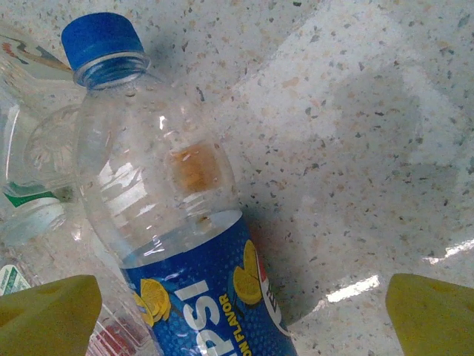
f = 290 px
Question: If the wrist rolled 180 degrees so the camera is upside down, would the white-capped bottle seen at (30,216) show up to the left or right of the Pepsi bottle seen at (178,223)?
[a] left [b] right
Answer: b

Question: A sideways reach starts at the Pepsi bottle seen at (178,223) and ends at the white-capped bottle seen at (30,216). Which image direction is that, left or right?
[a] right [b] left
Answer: b

